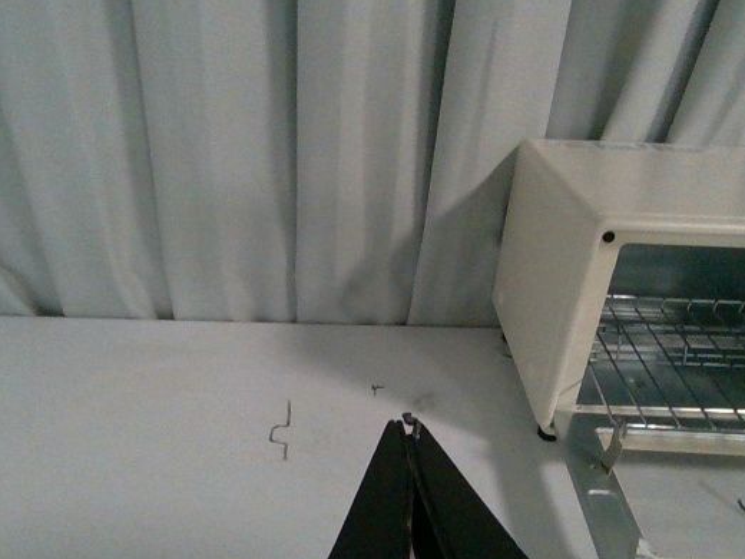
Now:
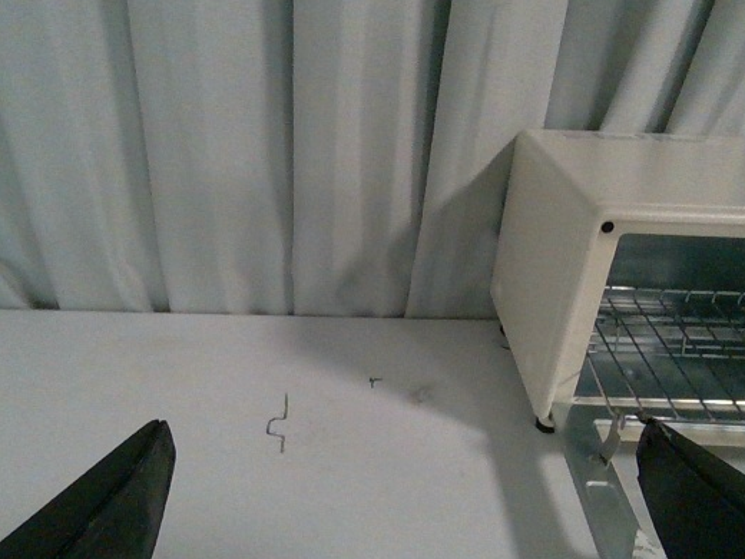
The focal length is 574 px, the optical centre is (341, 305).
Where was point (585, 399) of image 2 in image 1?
[586, 407]
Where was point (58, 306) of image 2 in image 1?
[62, 312]
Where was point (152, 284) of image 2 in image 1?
[156, 290]
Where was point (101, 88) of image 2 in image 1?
[106, 96]
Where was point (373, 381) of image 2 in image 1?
[375, 389]
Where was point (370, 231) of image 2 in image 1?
[372, 239]
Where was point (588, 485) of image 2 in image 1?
[589, 493]
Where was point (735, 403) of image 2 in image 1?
[736, 412]
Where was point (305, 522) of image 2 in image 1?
[308, 529]
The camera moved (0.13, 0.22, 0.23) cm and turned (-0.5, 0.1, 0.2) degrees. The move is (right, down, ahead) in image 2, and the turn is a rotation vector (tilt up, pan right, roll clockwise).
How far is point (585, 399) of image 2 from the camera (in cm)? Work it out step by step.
Same point in image 1: (586, 407)
Lens distortion: small
With the camera's turn undone = (586, 407) rotated by (0.5, -0.1, -0.2) degrees = (585, 401)
Parallax in y = 401 − 399 = 2 px, too small to triangulate
Depth ≈ 41.6 cm
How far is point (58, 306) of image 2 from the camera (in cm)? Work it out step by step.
Same point in image 1: (62, 312)
Lens distortion: small
With the camera's turn undone = (62, 312) rotated by (0.5, -0.1, -0.2) degrees = (61, 308)
Parallax in x = 61 − 58 = 3 px, too small to triangulate
Depth ≈ 61.1 cm
